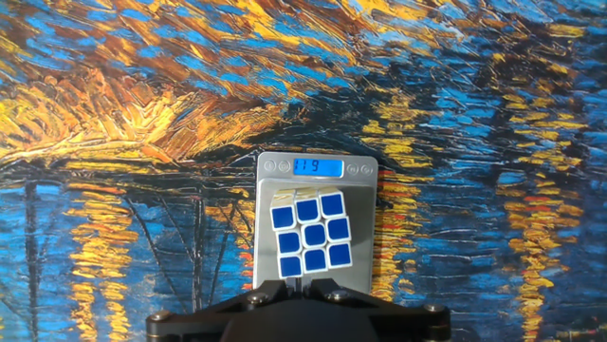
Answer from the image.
**Question:** Could you work out the distance between the point at <450, 199> and the point at <307, 103>, in cm? Return JSON.
**Answer:** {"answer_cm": 15.5}

**Question:** Estimate the distance from the camera to the point at <190, 94>. Measure in cm. Return JSON.
**Answer:** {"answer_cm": 37.0}

**Question:** what is distance of the point at <458, 313> to the camera
Measure in cm. Return JSON.
**Answer:** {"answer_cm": 39.8}

**Question:** what's the real distance the point at <533, 297> to the point at <340, 104>
Measure in cm. Return JSON.
**Answer:** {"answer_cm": 25.4}

**Question:** Estimate the distance from the camera to the point at <533, 297>. Measure in cm. Return JSON.
**Answer:** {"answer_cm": 40.0}

